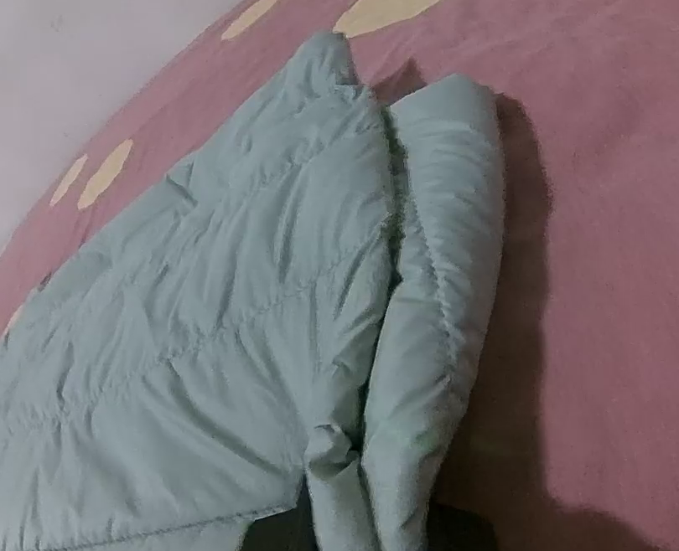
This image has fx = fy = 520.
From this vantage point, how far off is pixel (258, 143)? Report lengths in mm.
227
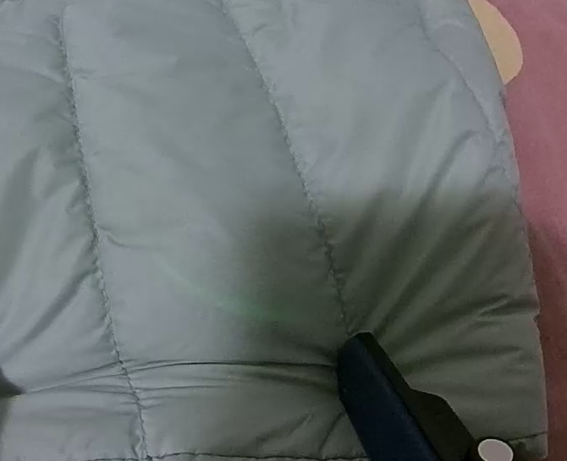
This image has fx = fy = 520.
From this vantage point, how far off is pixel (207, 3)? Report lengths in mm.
157
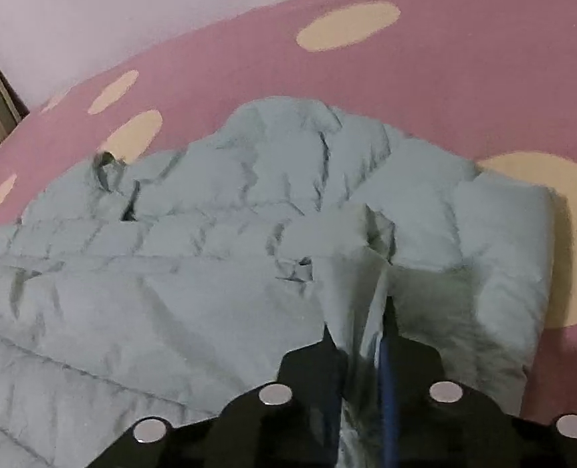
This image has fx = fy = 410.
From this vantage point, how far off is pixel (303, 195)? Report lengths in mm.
225
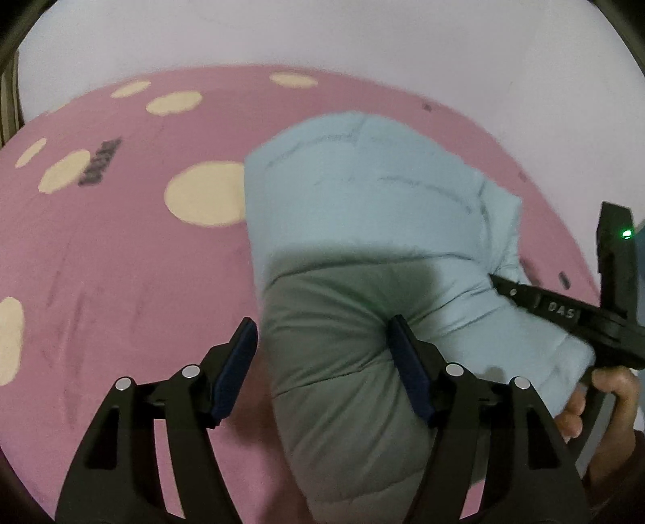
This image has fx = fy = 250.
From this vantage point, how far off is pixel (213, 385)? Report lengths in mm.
69
